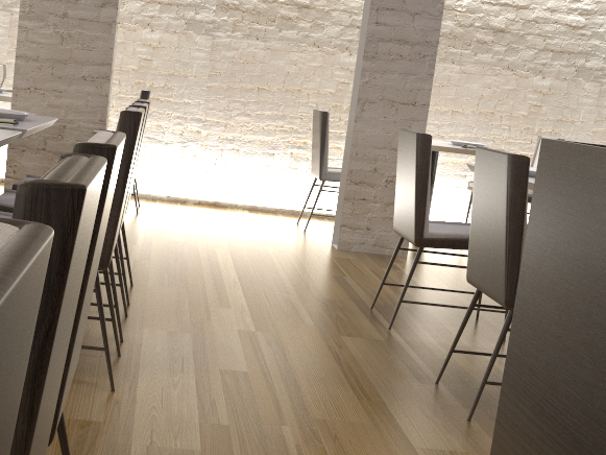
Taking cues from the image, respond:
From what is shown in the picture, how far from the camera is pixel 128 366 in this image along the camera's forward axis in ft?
10.6

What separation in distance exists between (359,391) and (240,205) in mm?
4482

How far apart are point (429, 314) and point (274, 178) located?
320cm

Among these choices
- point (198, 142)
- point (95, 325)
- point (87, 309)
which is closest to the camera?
point (87, 309)

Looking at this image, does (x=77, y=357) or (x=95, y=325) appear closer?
(x=77, y=357)

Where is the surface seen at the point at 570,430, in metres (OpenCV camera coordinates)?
(0.56, 0.43, 2.02)

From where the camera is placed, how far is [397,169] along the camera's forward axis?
4539mm

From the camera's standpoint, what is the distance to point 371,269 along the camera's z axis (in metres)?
5.75

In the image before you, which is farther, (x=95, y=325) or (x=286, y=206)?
(x=286, y=206)

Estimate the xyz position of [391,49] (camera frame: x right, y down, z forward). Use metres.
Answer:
(0.58, -1.17, 6.16)

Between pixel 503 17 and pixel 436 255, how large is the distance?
232cm

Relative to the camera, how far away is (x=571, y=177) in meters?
2.14

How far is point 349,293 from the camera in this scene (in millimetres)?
4962

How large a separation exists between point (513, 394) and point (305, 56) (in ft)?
18.3

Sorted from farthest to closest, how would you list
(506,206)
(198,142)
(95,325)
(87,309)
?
(198,142)
(95,325)
(506,206)
(87,309)

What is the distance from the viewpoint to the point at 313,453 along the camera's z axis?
270 centimetres

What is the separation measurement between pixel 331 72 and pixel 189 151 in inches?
52.5

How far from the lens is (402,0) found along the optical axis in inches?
241

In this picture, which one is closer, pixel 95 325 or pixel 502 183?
pixel 502 183

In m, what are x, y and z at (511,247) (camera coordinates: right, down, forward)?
(0.68, 0.07, 3.12)

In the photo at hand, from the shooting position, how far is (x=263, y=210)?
304 inches

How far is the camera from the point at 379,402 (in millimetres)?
3248

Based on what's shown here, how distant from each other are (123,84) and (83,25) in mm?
1549
